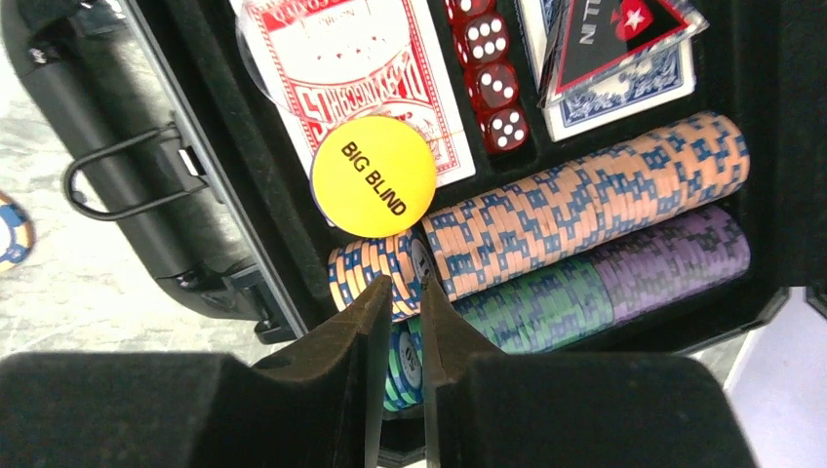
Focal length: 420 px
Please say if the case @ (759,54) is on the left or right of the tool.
Right.
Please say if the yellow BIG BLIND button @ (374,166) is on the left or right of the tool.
Left.
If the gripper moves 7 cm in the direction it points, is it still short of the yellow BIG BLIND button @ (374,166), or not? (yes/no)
No.
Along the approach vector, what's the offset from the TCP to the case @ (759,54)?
Approx. 7.4 cm.
